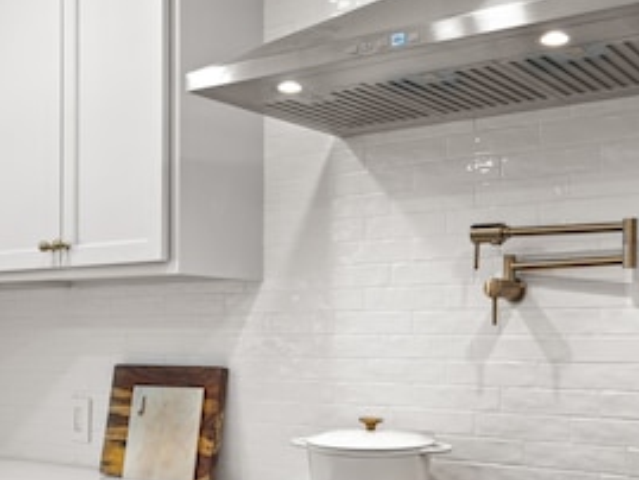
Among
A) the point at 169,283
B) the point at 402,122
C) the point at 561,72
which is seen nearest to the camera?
the point at 561,72

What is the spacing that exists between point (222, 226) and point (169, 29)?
488 mm

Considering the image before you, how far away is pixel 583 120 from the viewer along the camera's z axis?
202cm

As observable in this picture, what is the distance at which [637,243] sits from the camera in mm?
1921

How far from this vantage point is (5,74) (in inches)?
107

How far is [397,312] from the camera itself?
227cm

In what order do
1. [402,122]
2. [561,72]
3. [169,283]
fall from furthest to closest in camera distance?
1. [169,283]
2. [402,122]
3. [561,72]

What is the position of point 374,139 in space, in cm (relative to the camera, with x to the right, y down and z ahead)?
(14, -25, 236)

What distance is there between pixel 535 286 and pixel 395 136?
0.53 meters

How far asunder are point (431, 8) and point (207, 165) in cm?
85

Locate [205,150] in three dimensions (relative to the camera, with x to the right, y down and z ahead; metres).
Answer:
(-0.28, -0.22, 2.40)

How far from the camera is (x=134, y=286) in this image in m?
2.81

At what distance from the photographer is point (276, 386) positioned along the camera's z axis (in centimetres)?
248

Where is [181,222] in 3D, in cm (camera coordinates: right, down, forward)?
(-33, -4, 231)

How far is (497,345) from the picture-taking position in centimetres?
210

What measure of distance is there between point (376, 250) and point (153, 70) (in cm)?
69

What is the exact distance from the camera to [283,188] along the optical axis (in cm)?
253

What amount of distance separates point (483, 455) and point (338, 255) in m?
0.63

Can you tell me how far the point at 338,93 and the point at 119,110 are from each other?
0.68 m

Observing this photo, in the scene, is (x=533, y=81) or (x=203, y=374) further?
(x=203, y=374)

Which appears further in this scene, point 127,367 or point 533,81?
point 127,367

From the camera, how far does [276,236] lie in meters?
2.53
